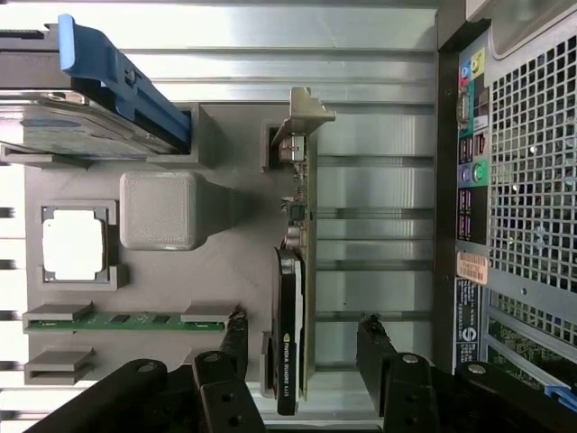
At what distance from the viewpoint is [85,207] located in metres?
0.251

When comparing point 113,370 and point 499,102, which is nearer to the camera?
point 499,102

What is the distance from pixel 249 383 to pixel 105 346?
0.113 meters

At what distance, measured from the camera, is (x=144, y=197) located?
12.4cm

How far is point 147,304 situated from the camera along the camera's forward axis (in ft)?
0.875

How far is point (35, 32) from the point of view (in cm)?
11.3

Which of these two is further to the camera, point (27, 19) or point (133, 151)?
point (27, 19)

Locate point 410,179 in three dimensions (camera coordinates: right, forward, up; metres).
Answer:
(0.093, 0.269, 0.031)

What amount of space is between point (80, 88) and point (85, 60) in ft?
0.038

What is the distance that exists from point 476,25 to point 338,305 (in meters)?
0.208

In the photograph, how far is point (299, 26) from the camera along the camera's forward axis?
10.40 inches

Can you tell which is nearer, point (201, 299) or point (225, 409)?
point (225, 409)

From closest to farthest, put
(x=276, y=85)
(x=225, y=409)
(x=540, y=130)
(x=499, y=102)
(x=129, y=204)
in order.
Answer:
(x=225, y=409) < (x=129, y=204) < (x=540, y=130) < (x=499, y=102) < (x=276, y=85)

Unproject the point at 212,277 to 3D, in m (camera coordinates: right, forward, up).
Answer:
(-0.057, 0.267, -0.043)

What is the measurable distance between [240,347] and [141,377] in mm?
35

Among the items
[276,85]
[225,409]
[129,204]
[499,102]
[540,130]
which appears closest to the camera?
[225,409]

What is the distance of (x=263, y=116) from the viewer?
0.265 metres

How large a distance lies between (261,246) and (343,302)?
7.7 centimetres

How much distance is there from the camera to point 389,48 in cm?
26.4

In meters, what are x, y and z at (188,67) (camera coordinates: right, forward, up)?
(-0.075, 0.266, 0.116)

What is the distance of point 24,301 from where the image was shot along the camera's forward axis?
0.898 feet

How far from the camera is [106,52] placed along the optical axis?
11.5 centimetres

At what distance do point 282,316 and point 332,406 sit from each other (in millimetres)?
132
